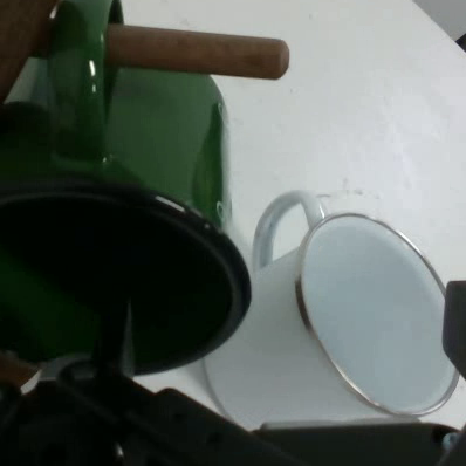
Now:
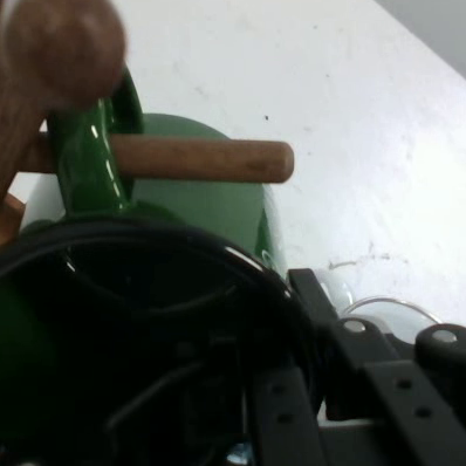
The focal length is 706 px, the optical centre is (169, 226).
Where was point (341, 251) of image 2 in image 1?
[316, 184]
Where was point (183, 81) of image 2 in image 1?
[172, 12]
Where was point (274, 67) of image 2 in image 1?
[261, 5]
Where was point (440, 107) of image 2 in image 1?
[419, 55]
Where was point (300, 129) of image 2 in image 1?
hidden
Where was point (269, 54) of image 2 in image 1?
out of view
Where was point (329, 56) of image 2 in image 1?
out of view
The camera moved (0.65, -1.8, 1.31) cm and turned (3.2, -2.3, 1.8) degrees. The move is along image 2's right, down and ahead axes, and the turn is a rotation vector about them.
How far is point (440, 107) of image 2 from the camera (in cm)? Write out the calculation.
In image 1: (419, 55)
Lens distortion: small
With the camera's turn undone = (419, 55) rotated by (-3.2, 2.3, -1.8) degrees = (443, 86)
Disparity in y = 86 - 107 = -21 px
Pixels from centre = 86 - 226 = -140 px
Depth = (focal length * move down - pixels from centre * move ahead) / disparity = (706 * (-1.8) - (-140) * 1.31) / (-21) = (-1270.8 - (-183.4)) / (-21) = -1087.4 / (-21) = 51.8 cm
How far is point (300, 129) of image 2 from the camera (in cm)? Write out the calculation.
In image 1: hidden, so can't triangulate
Depth by eye ~ 43.2 cm
